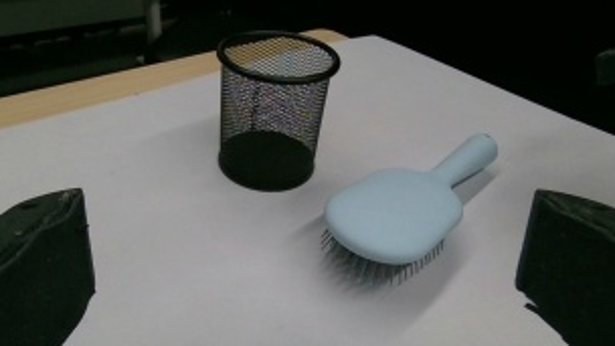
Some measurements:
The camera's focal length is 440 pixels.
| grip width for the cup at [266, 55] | 75 mm |
